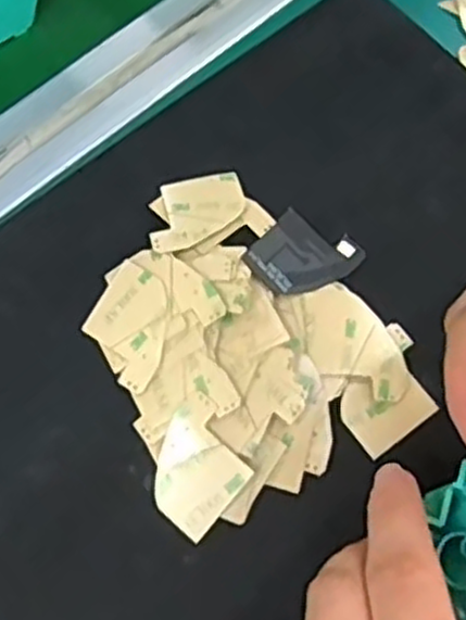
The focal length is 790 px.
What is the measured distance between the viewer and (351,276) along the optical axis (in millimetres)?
294

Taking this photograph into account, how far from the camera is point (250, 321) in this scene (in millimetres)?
277

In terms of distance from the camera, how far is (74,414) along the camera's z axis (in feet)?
0.887

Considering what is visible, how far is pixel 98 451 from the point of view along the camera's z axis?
268 mm

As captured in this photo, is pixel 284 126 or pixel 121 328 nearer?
pixel 121 328

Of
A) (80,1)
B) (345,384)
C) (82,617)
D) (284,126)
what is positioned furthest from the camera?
(80,1)

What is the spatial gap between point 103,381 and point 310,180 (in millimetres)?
109

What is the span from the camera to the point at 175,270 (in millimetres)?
278

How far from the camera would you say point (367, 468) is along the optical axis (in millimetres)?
274

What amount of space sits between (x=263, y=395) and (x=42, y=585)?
9.3cm

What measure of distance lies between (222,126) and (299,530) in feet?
0.497

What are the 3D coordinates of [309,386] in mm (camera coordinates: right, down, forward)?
(25, 25, 276)

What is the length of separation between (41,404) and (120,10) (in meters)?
0.184

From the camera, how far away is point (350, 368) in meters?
0.281

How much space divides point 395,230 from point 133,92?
0.395 ft

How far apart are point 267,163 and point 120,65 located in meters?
0.082

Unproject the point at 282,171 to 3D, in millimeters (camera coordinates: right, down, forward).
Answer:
(19, -53, 303)

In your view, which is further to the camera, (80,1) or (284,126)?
(80,1)

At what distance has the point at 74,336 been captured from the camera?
27.7cm

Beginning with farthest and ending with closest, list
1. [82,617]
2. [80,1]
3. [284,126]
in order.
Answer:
1. [80,1]
2. [284,126]
3. [82,617]

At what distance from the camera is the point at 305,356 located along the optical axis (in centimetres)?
27.9

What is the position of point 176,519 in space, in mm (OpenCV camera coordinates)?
(-19, 67, 262)
